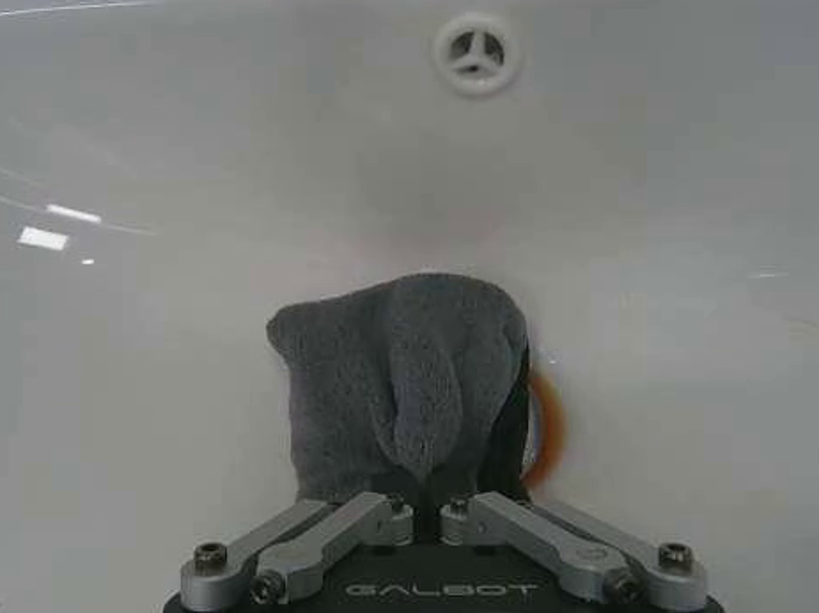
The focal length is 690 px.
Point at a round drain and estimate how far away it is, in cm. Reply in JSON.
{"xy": [475, 55], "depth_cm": 22.7}
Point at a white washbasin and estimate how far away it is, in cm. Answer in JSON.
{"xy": [708, 186], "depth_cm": 24.3}
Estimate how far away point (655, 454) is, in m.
0.254
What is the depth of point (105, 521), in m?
0.260
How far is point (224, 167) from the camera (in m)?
0.275
